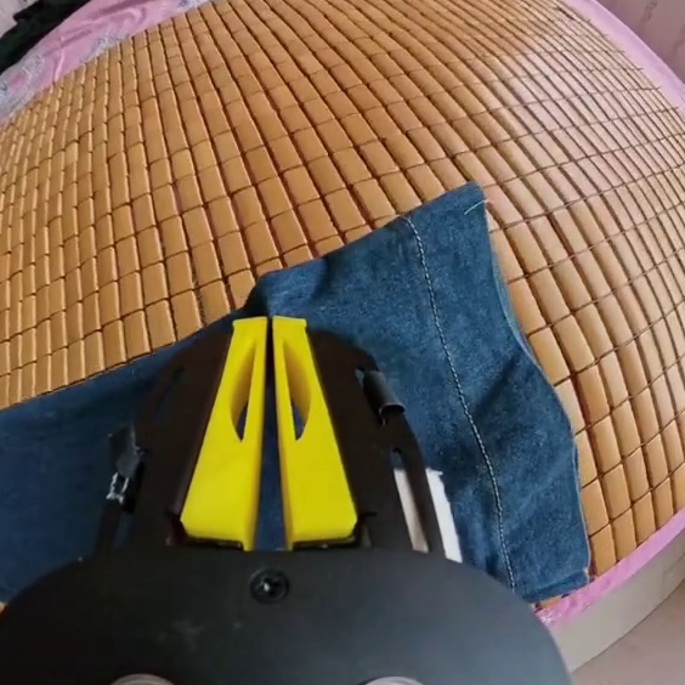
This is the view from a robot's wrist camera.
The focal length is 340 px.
Question: What's the camera depth reading for the point at column 126, row 360? Don't use digits.
Answer: Two hundred fifty-three millimetres.

Question: What's the distance to the point at column 515, row 220 from the camera position? Don't use digits.
Answer: Two hundred sixty-seven millimetres.

Question: distance from camera to the point at column 77, row 224? Don't use digits.
Answer: Two hundred ninety-two millimetres.

Question: Need depth of the point at column 72, row 83 from the camera. Don't use digits.
Answer: Three hundred fifty-six millimetres.

Question: Distance of the point at column 77, row 105 from the lens? Don't use digits.
Answer: Three hundred thirty-eight millimetres.

Question: In this image, is the point at column 113, row 213 over 560 millimetres away from the camera? (yes/no)
Answer: No.

Question: Camera distance of the point at column 77, row 296? Don't use digits.
Answer: Two hundred seventy-one millimetres.

